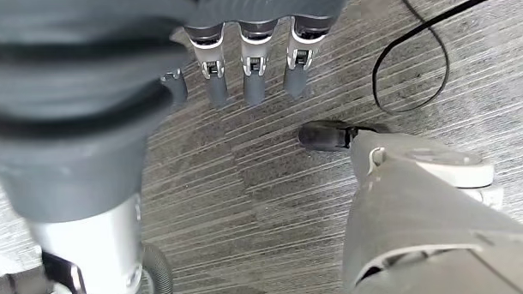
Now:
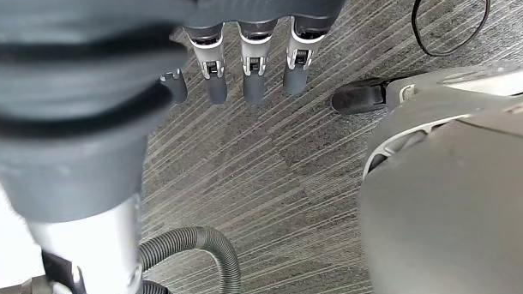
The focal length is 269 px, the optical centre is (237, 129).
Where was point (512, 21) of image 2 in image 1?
[467, 99]
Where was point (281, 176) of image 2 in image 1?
[236, 196]
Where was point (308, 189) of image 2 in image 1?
[259, 214]
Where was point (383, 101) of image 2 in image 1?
[345, 146]
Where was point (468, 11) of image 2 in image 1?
[433, 81]
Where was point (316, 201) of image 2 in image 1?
[265, 228]
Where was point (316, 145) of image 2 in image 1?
[276, 172]
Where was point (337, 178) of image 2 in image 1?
[289, 209]
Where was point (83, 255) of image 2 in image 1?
on the gripper
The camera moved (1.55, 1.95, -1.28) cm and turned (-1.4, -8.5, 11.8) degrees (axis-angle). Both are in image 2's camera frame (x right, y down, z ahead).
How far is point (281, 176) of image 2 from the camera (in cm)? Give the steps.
In image 1: (236, 196)
Lens distortion: small
With the camera's turn undone = (236, 196) rotated by (1.4, 8.5, -11.8) degrees = (289, 185)
Disparity in y = 185 - 176 = 9 px, too small to triangulate
Depth ≈ 65.7 cm
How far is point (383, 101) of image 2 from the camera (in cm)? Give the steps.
In image 1: (345, 146)
Lens distortion: small
With the camera's turn undone = (345, 146) rotated by (1.4, 8.5, -11.8) degrees = (395, 112)
Disparity in x = 395 - 383 = 12 px
Pixels from centre = 395 - 237 = 158 px
Depth = (focal length * move right - pixels from centre * move ahead) / disparity = (269 * 1.55 - 158 * (-1.28)) / 12 = (416.95 - (-202.24)) / 12 = 619.19 / 12 = 51.6 cm
